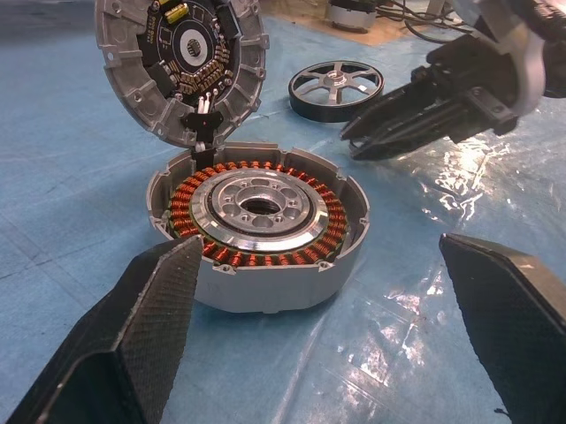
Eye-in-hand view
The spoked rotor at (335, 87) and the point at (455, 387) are 235 mm apart.
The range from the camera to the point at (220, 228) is 138 mm.
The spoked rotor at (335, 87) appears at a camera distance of 289 mm.
